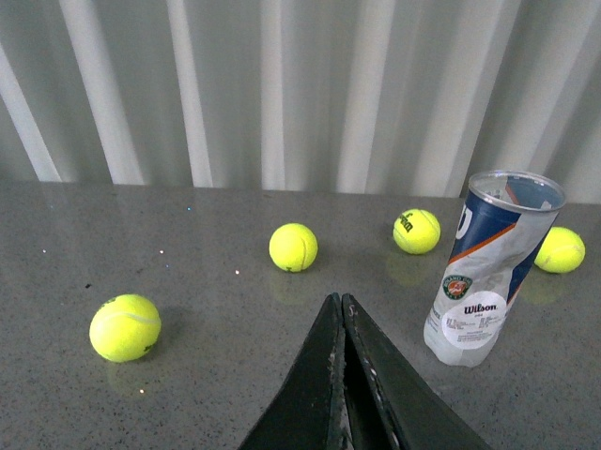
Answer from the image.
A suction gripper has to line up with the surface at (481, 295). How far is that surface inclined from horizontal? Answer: ~90 deg
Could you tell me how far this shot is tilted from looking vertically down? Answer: ~58 deg
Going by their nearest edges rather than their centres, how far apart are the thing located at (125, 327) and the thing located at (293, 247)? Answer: ~16.7 centimeters
